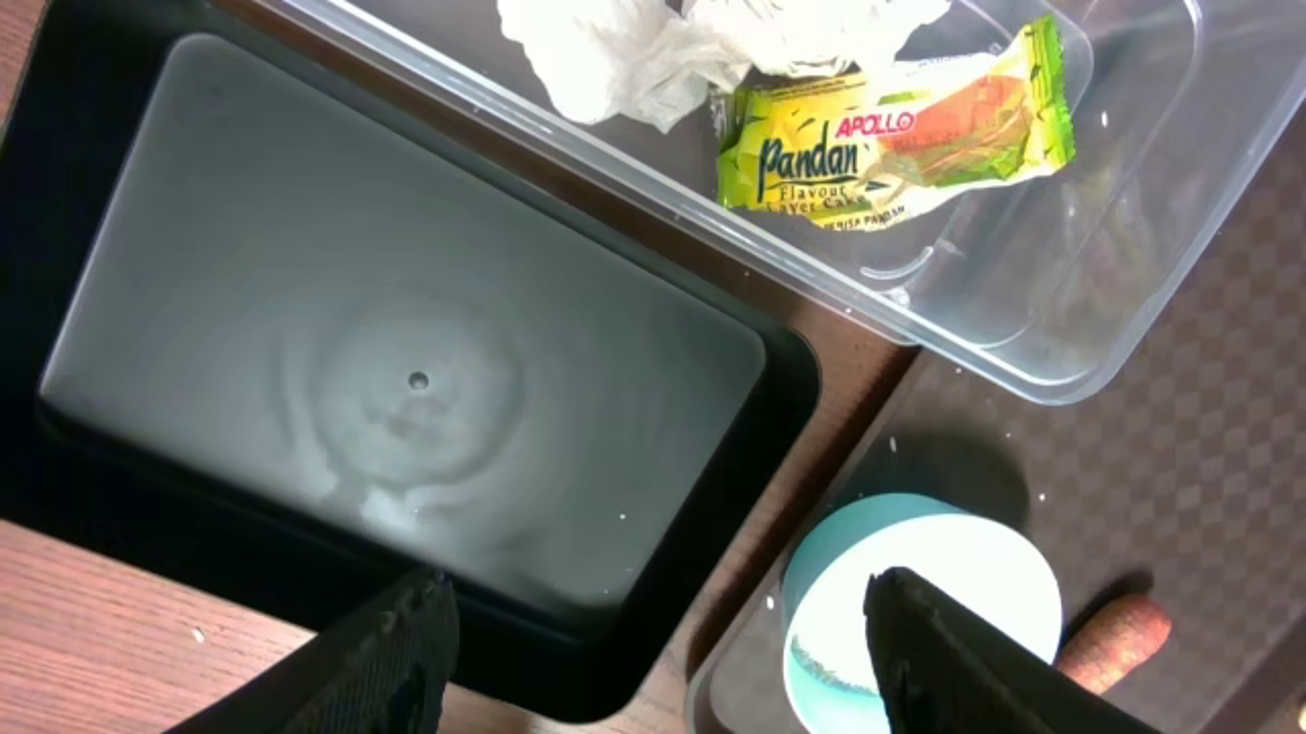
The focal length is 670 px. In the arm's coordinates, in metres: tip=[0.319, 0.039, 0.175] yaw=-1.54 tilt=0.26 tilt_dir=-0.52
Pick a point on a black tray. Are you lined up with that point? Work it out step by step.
Black tray: at (88, 492)
Spot straight below the gripper: (594, 344)
Error right in the image ≈ -0.195 m
Error up in the image ≈ -0.052 m
Image right, in the arm's axes = (cos(yaw), sin(yaw)) = (cos(-1.54), sin(-1.54)) = (0.031, -1.000)
Image up, in the arm's axes = (-sin(yaw), cos(yaw)) = (1.000, 0.031)
Move = error right · image right + error up · image up = -0.195 · (0.031, -1.000) + (-0.052) · (1.000, 0.031) = (-0.058, 0.193) m
New position = tip + move = (0.319, 0.039) + (-0.058, 0.193) = (0.261, 0.232) m
Distance to move = √((-0.058)² + 0.193²) = 0.202 m
Lined up (within 0.02 m)? 0.202 ≥ 0.02, so no
